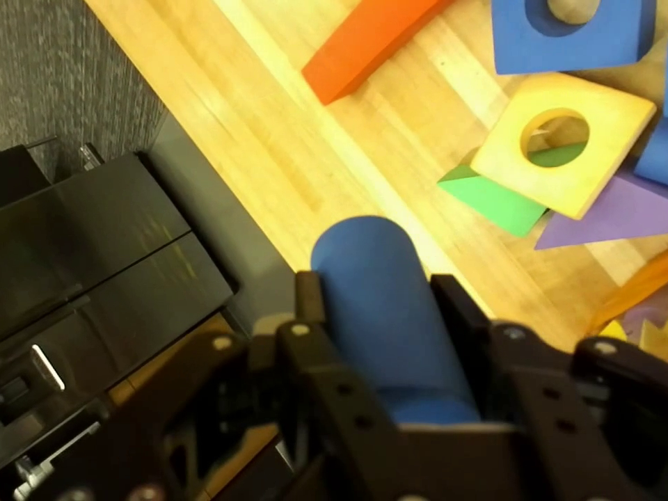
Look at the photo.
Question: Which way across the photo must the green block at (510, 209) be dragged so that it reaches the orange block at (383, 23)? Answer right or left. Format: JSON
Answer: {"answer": "left"}

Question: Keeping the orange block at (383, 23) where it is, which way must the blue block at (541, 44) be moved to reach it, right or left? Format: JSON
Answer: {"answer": "left"}

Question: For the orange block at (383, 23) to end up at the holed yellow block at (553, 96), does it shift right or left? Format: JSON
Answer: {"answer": "right"}

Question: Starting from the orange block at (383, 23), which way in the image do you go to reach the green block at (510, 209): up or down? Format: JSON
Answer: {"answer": "down"}

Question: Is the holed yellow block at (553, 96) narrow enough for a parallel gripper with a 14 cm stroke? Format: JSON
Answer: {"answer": true}

